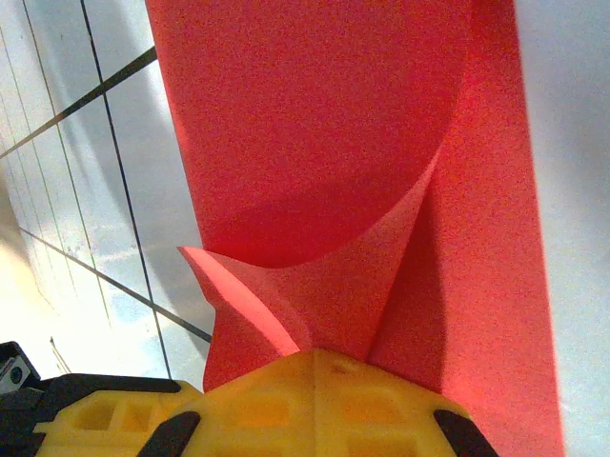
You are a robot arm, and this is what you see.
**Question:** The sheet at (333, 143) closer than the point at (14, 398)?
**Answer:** Yes.

